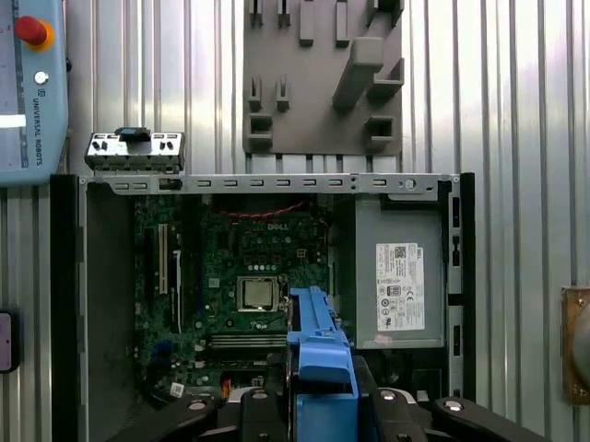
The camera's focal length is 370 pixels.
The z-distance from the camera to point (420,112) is 48.6 cm.
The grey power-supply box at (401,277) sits 32.3 cm from the camera.
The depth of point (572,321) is 48.0 cm.
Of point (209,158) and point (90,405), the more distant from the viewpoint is point (209,158).
